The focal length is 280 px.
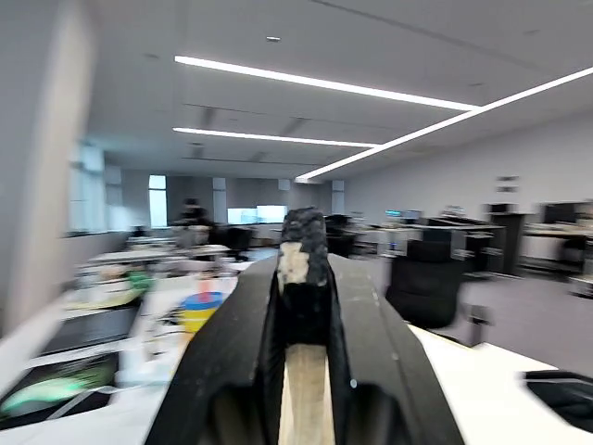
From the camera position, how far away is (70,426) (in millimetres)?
485

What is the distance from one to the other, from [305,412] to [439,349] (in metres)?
0.745

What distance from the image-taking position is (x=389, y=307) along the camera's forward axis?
6.6 cm

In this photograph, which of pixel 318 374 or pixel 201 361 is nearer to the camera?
pixel 201 361

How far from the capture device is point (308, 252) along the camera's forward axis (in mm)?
81

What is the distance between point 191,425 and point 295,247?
0.048 m

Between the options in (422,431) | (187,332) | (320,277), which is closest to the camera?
(422,431)

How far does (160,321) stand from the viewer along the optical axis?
959 millimetres

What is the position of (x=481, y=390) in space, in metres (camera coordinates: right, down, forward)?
(0.343, 0.285, 0.536)

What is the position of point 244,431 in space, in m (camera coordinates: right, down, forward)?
(-0.011, 0.037, 0.055)

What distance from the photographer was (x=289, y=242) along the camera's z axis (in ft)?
0.278

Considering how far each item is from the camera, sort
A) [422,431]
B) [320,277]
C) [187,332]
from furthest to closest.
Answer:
[187,332], [320,277], [422,431]

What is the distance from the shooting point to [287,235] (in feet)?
0.287

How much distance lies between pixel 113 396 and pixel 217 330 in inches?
27.34

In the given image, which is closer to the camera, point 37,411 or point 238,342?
point 238,342

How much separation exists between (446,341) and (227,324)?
0.829 metres

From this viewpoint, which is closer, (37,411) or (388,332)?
(388,332)

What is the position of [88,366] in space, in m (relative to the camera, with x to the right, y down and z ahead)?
(-0.526, 0.308, 0.689)

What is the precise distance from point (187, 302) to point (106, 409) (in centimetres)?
26.8

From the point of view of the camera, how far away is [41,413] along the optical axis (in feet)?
1.706

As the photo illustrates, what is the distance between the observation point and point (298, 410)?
0.087 meters

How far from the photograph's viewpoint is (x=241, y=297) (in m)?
0.069

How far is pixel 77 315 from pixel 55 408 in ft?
2.129
